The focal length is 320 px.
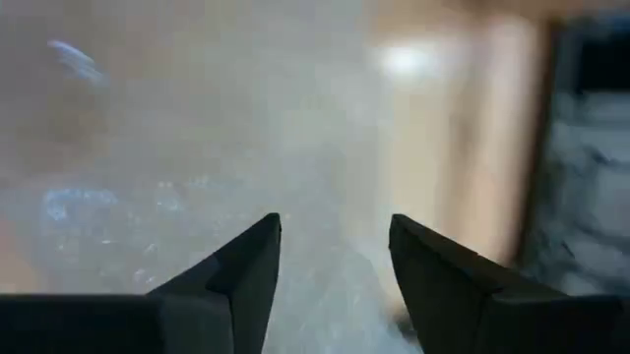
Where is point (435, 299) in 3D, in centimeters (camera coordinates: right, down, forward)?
(2.9, 2.9, 7.6)

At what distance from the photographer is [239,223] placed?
0.206 metres

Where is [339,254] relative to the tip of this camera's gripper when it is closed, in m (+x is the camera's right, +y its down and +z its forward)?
(0.010, 0.043, 0.148)

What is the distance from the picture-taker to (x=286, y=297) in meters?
0.237

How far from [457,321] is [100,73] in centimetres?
17.8

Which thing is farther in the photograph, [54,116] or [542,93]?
[542,93]

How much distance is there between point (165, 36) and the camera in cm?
16.4

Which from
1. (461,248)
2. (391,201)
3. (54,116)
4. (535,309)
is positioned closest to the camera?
(535,309)

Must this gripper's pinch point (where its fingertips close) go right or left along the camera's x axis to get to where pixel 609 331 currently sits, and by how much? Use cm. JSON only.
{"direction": "right", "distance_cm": 2.4}

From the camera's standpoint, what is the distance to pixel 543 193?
361 mm

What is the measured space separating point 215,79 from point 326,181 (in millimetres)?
104

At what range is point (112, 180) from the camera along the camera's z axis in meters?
0.163

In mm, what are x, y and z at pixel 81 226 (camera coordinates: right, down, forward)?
(-117, 24, 159)

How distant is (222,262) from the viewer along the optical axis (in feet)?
0.227

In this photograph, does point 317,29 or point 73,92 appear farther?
point 317,29

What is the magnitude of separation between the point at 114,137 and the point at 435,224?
0.934ft

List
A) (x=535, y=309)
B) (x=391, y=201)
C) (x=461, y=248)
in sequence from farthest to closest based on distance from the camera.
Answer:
(x=391, y=201) → (x=461, y=248) → (x=535, y=309)

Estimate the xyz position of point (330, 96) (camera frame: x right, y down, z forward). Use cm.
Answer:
(1.2, -5.8, 22.6)

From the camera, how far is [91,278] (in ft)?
0.543

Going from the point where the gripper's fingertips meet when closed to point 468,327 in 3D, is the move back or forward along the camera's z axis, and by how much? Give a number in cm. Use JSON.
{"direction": "back", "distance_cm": 4.6}

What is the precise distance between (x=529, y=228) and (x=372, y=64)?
299mm

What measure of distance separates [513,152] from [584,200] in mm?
82

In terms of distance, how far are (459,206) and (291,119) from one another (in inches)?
8.82

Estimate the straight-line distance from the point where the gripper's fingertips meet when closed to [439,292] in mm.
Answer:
40

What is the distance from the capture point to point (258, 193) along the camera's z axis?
20.9 cm

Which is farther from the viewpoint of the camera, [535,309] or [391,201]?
[391,201]

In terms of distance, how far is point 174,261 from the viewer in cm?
18.7
